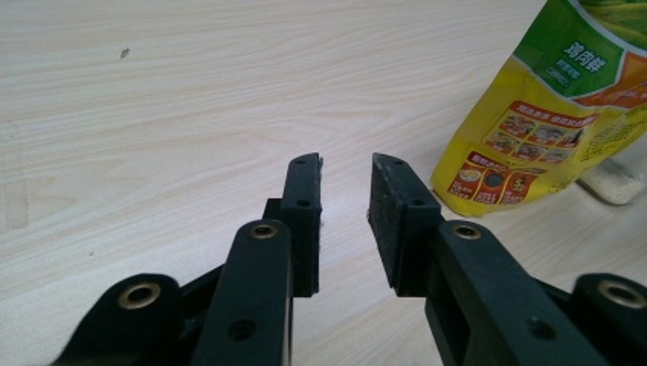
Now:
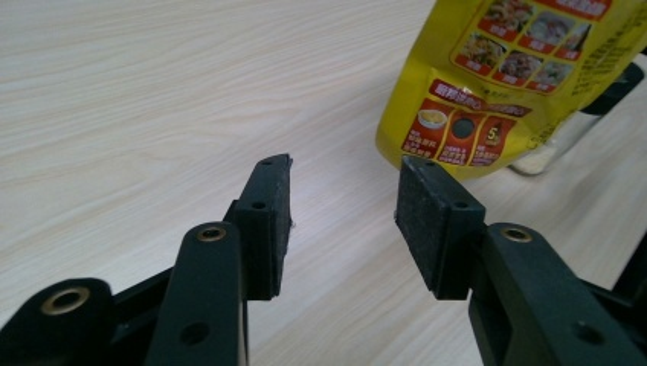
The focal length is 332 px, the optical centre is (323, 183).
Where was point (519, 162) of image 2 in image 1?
[604, 191]
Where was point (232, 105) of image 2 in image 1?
[332, 102]
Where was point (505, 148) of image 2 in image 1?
moved
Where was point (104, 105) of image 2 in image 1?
[225, 88]
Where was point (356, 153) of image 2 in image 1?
hidden
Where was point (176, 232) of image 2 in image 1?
hidden
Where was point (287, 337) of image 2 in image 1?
[380, 312]
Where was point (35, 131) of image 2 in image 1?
[172, 104]
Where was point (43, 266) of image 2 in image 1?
[181, 216]
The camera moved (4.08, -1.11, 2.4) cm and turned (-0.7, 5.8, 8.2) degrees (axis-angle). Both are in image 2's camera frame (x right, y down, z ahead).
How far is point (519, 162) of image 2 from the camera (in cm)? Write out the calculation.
In image 1: (604, 191)
Lens distortion: small
Corrected for the turn = (604, 191) rotated by (0.7, -5.8, -8.2) degrees = (549, 152)
Disparity in x = 549 - 519 = 30 px
Pixels from centre = 549 - 323 = 226 px
Depth = (focal length × move right - pixels from centre × move ahead) / disparity = (332 × 4.08 - 226 × 2.4) / 30 = (1354.56 - 542.4) / 30 = 812.16 / 30 = 27.1 cm
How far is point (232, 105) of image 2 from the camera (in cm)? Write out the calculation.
In image 1: (332, 102)
Lens distortion: small
Corrected for the turn = (332, 102) rotated by (0.7, -5.8, -8.2) degrees = (286, 99)
Disparity in x = 286 - 232 = 54 px
Pixels from centre = 286 - 323 = -37 px
Depth = (focal length × move right - pixels from centre × move ahead) / disparity = (332 × 4.08 - (-37) × 2.4) / 54 = (1354.56 - (-88.8)) / 54 = 1443.36 / 54 = 26.7 cm
